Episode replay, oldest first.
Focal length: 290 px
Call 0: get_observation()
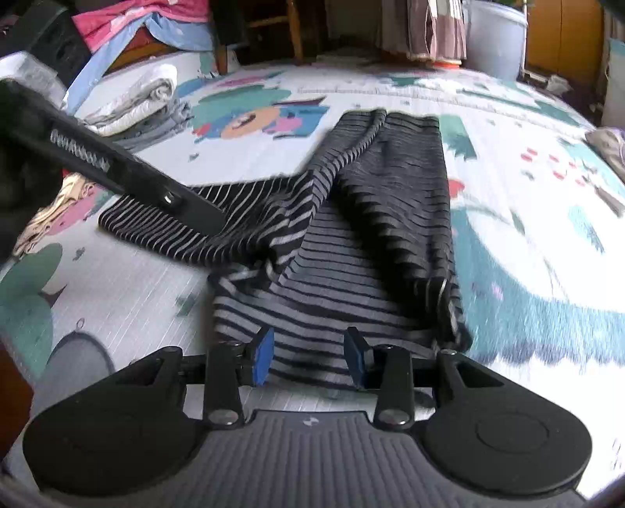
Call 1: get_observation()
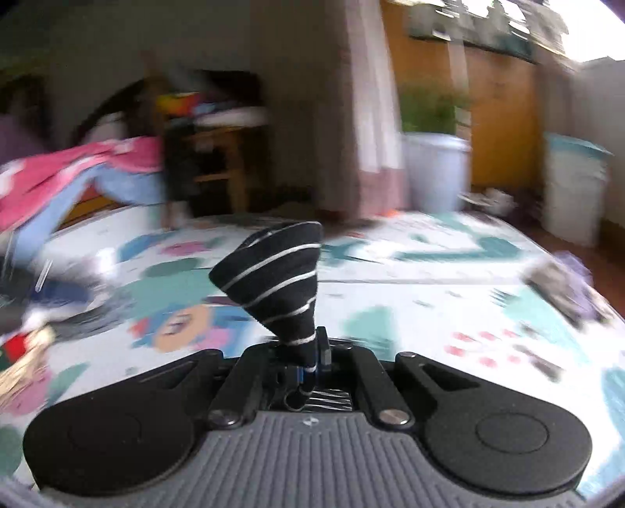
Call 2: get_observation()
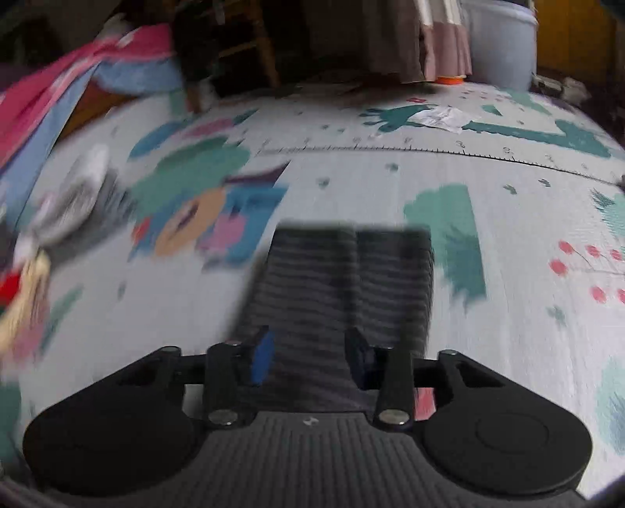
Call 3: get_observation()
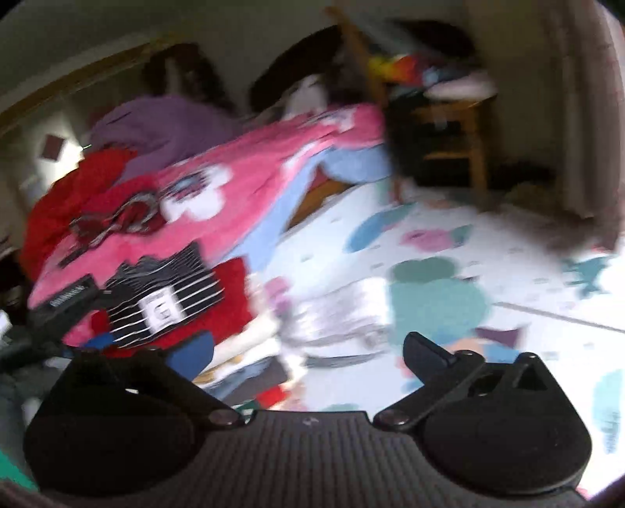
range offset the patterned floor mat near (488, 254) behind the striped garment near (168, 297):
0.418 metres
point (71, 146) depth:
2.099 metres
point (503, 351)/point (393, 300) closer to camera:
point (503, 351)
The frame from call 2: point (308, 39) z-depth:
1.045 metres
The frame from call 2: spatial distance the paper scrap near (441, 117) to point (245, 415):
0.698 metres
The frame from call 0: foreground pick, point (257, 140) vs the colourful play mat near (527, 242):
the colourful play mat near (527, 242)
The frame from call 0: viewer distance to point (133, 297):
0.243 metres
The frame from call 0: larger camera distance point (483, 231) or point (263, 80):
point (263, 80)
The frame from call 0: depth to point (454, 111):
0.500 metres
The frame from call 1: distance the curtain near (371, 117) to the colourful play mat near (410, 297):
0.592 metres
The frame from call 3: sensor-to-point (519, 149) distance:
1.006 metres
